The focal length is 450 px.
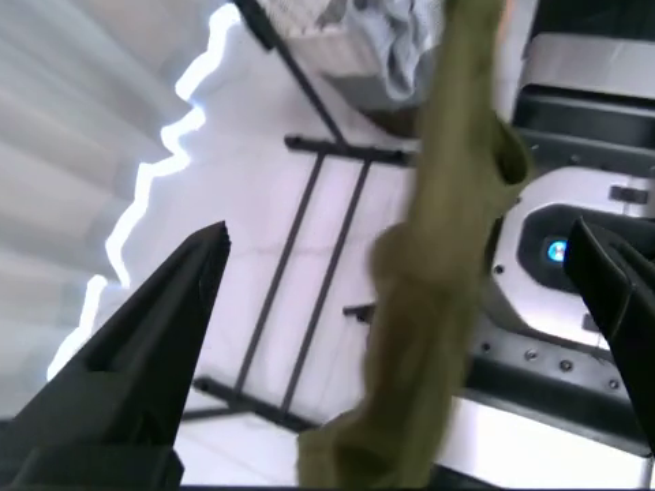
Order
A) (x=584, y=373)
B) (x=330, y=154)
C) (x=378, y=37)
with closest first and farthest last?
(x=584, y=373) < (x=378, y=37) < (x=330, y=154)

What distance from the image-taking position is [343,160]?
1254mm

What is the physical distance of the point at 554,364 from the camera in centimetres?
32.1

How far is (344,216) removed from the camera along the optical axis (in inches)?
47.59

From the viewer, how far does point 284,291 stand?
1207 millimetres

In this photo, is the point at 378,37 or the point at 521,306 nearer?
the point at 521,306

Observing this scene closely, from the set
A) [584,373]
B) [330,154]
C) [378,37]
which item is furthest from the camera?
[330,154]

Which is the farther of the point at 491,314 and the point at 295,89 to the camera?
the point at 295,89

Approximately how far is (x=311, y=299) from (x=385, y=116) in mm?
501

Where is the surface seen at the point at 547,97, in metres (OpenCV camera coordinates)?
(0.190, -0.127, 0.364)

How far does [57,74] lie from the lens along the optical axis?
3.843 feet

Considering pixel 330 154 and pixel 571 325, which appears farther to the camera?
pixel 330 154

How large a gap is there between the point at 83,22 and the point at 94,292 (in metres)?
0.762

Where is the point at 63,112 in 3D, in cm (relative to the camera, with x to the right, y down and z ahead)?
(-69.3, -35.2, 121.7)

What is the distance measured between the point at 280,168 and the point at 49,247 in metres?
0.665

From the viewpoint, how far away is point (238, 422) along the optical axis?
1.143m

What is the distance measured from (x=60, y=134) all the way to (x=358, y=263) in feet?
2.853

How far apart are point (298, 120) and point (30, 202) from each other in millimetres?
753

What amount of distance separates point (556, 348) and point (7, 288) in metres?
1.339

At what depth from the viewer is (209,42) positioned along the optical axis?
1.553m

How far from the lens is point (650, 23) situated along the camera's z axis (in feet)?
1.161

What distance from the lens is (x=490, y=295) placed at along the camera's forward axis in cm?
34.2

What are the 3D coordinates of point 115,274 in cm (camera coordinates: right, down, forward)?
(-64.7, 9.1, 140.8)
